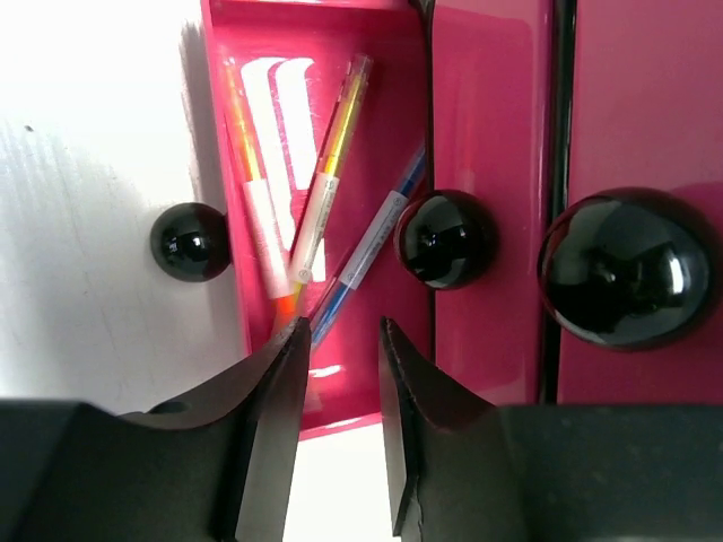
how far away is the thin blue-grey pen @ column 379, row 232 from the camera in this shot About 20.1 cm.
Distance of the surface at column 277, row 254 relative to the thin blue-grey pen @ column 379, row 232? About 4.7 cm.
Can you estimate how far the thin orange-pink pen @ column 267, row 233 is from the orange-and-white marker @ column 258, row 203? About 1.3 cm.
